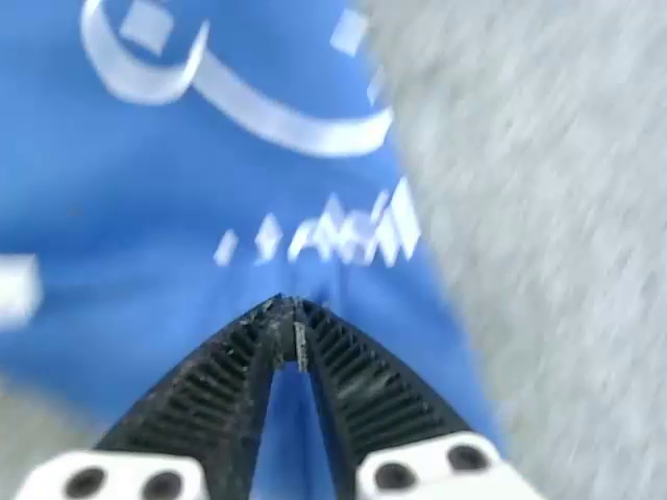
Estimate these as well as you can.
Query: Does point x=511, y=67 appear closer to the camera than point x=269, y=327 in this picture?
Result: no
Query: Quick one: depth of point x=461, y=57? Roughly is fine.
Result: approximately 156 millimetres
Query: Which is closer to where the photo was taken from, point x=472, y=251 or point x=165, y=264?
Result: point x=165, y=264
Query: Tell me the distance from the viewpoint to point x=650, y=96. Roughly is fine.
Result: approximately 169 millimetres
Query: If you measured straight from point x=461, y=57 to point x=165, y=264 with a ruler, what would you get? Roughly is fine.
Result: approximately 116 millimetres
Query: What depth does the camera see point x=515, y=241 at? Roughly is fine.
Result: approximately 178 millimetres
